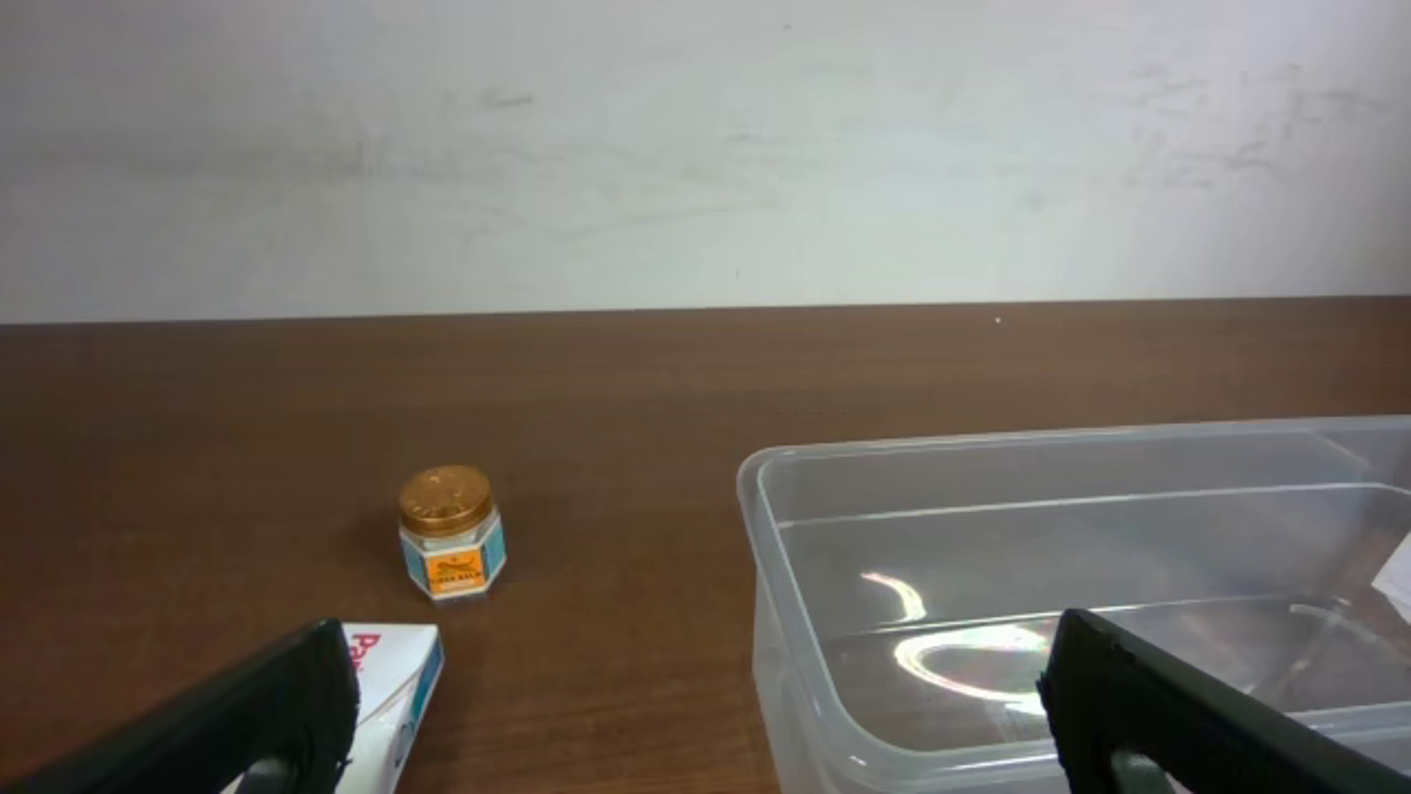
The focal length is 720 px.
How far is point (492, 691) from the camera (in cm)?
28.4
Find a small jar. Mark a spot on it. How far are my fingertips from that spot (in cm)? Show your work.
Where the fingertips would meet: pixel (702, 652), depth ≈ 9.5 cm
Small jar: pixel (453, 532), depth ≈ 30.5 cm
Forward = object depth − fingertip depth = 30.5 − 9.5 = 21.0 cm
Right of the fingertips ≈ -10.8 cm
Down from the fingertips ≈ 2.3 cm
Straight-line distance = √(forward² + right² + down²) = √(21.0² + (-10.8)² + 2.3²) = 23.7 cm
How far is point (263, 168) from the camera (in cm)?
52.6
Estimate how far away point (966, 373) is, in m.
0.545
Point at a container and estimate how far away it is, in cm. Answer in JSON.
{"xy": [1213, 530], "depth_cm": 33.0}
